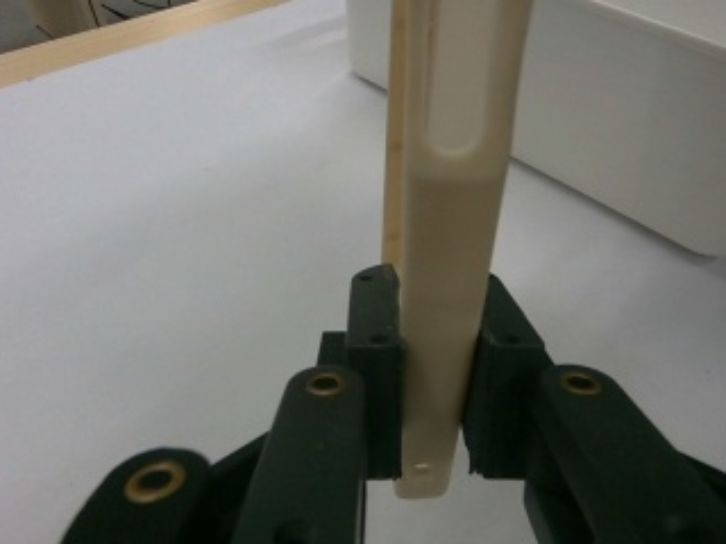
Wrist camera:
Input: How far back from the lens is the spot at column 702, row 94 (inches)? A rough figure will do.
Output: Around 8 inches
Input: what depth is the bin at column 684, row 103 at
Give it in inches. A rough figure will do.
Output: Around 8 inches
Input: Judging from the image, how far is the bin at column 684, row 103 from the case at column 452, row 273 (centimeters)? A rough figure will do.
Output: Around 20 centimeters
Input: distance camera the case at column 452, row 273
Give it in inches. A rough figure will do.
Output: Around 3 inches
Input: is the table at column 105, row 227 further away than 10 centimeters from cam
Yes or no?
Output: Yes
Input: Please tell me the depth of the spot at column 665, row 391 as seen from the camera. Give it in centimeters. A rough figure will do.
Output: Around 19 centimeters
